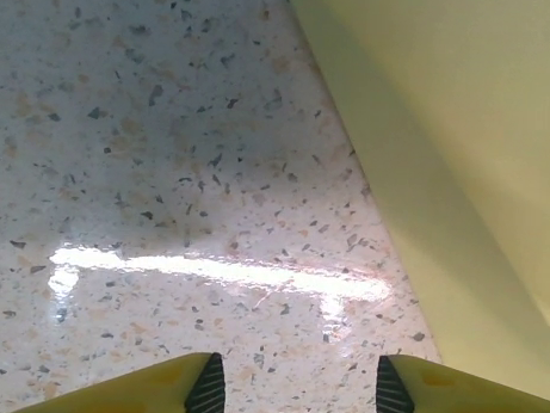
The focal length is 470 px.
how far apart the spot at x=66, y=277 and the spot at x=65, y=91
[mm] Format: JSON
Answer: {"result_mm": 46}
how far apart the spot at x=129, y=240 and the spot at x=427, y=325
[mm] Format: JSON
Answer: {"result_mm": 93}
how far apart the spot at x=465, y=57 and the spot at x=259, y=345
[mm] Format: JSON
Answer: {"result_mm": 96}
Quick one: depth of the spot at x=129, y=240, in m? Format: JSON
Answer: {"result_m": 0.118}
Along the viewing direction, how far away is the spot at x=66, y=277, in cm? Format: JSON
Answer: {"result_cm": 11.9}
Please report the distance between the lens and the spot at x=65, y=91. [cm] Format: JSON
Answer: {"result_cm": 10.3}
